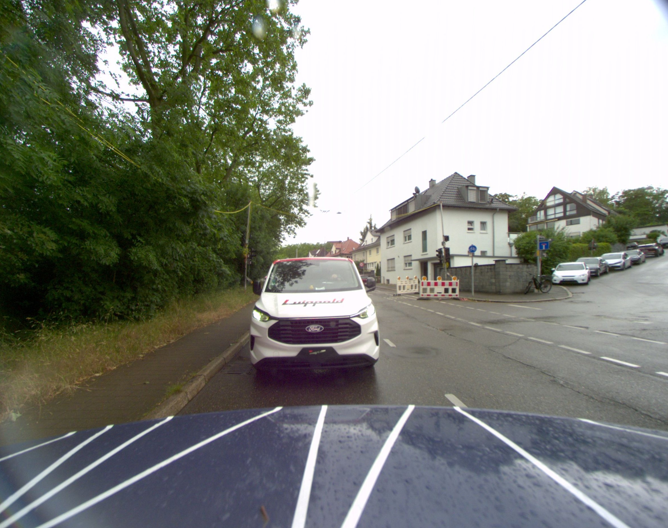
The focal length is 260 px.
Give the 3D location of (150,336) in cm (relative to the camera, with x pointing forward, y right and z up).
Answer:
(523, -389, -154)

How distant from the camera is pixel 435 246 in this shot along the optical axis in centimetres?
2473

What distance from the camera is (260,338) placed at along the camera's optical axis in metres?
3.34

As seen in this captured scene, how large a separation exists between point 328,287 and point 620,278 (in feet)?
84.0

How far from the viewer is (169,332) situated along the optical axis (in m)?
5.76

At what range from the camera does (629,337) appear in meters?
6.15

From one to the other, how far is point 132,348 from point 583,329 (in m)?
10.6

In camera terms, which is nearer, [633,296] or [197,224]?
[197,224]

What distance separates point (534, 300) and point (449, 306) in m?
4.23

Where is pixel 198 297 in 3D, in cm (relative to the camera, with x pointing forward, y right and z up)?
(996, -540, -134)

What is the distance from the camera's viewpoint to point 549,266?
70.6 feet

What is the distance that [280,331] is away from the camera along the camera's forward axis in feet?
10.7

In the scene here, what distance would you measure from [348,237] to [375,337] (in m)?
75.5

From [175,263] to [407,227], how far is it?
26.7 metres

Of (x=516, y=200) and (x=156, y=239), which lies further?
(x=516, y=200)

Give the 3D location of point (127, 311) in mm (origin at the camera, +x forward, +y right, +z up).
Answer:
(6457, -5410, -1241)

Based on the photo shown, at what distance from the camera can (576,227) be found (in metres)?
50.7

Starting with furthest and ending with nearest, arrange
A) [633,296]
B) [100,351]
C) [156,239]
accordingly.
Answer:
1. [633,296]
2. [156,239]
3. [100,351]

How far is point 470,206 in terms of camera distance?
24570mm

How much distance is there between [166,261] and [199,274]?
221 inches

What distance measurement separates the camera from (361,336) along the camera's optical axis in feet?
11.3

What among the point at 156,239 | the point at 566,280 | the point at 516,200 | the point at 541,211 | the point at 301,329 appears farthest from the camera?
the point at 516,200
